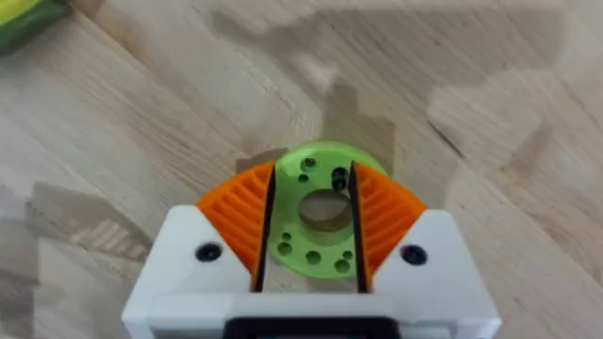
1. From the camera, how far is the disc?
225 millimeters
